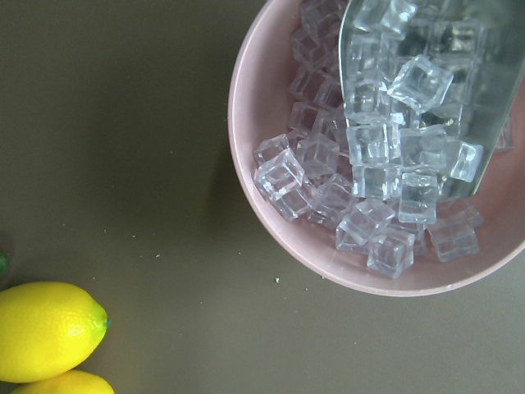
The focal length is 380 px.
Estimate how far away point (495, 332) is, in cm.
32.9
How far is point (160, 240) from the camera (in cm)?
31.2
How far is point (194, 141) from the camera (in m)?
0.307
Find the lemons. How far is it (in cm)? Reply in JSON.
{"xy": [49, 328], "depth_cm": 25.5}
